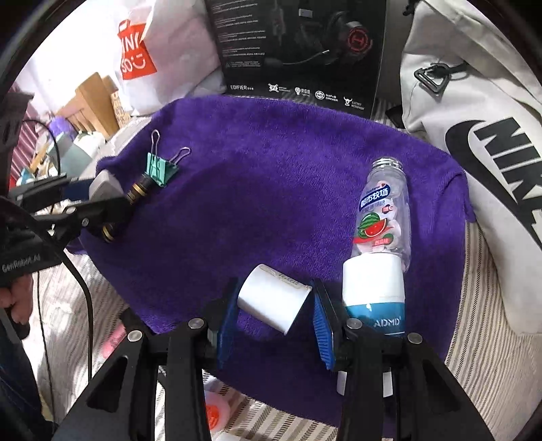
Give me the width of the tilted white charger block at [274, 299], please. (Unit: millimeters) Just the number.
32
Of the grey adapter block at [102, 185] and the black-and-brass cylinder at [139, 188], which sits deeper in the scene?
black-and-brass cylinder
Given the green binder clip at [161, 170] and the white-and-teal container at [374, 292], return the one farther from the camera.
green binder clip
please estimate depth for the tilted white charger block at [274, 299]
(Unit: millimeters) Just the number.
99
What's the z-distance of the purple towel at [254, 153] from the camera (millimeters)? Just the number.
187
